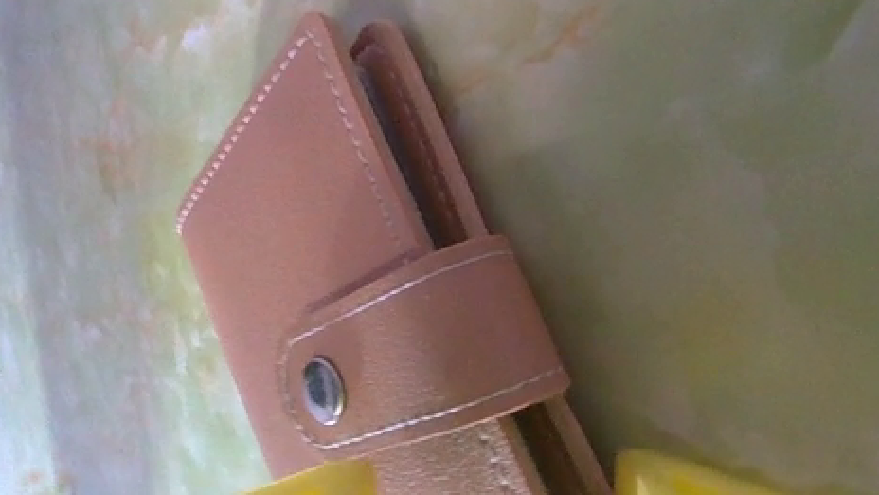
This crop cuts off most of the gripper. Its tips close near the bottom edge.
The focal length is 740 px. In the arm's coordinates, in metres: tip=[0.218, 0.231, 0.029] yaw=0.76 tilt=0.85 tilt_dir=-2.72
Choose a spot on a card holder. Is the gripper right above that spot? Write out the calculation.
Card holder: at (381, 296)
Spot straight below the gripper: (505, 484)
Gap right in the picture ≈ -0.015 m
Gap up in the picture ≈ 0.023 m
Picture right, in the arm's axes = (cos(yaw), sin(yaw)) = (cos(0.76), sin(0.76)) = (0.725, 0.689)
Picture up, in the arm's axes = (-sin(yaw), cos(yaw)) = (-0.689, 0.725)
Move = gap right * picture right + gap up * picture up = -0.015 * (0.725, 0.689) + 0.023 * (-0.689, 0.725) = (-0.027, 0.006) m
Target = tip + move = (0.218, 0.231) + (-0.027, 0.006) = (0.191, 0.237) m
Distance to move = sqrt((-0.027)^2 + 0.006^2) = 0.028 m
Lined up (within 0.02 m)? 0.028 >= 0.02, so no
